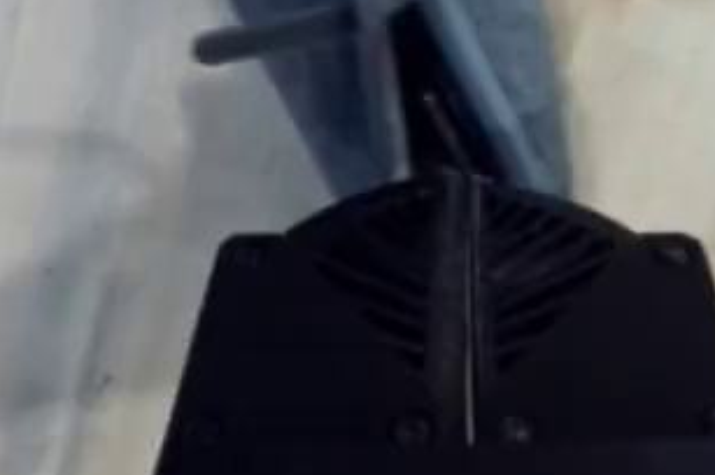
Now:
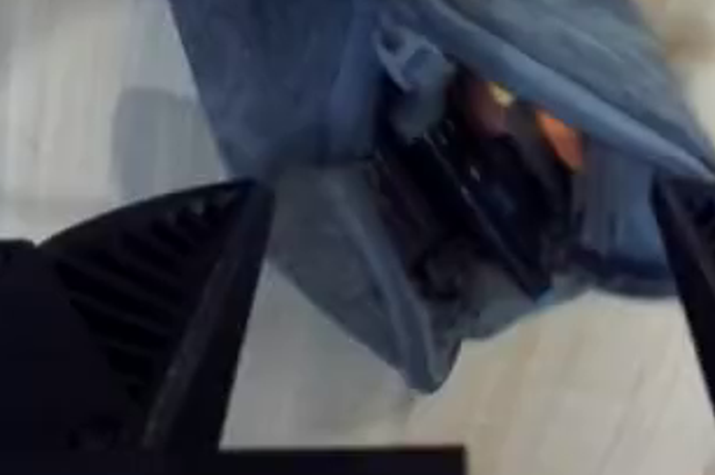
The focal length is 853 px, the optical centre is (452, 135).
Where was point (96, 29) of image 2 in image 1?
out of view
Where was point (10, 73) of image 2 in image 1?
out of view
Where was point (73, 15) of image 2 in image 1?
out of view
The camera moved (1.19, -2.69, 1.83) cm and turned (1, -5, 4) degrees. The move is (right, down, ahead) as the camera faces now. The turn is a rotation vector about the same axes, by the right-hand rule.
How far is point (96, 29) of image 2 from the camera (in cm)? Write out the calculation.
In image 1: out of view, so can't triangulate
Depth by eye ≈ 25.4 cm
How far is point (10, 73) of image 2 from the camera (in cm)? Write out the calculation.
In image 1: out of view, so can't triangulate
Depth by eye ≈ 25.7 cm
